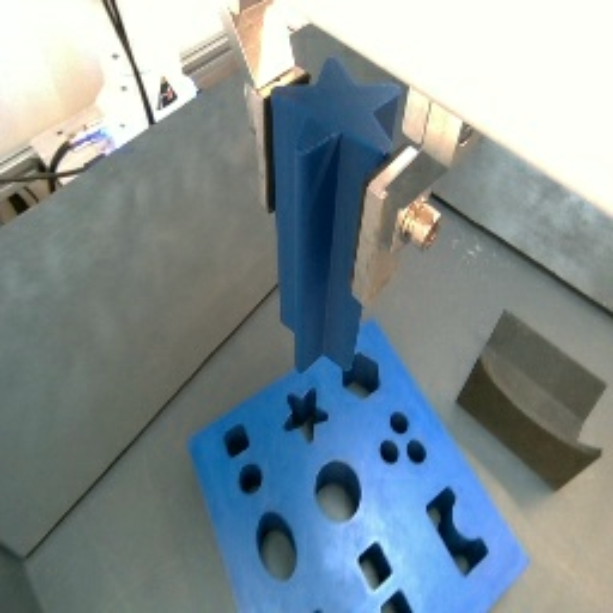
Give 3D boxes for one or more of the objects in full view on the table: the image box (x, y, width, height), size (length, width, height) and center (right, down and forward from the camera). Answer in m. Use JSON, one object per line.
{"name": "dark gray curved block", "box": [457, 311, 149, 177], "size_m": [0.118, 0.110, 0.066], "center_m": [0.254, 0.069, 0.419]}

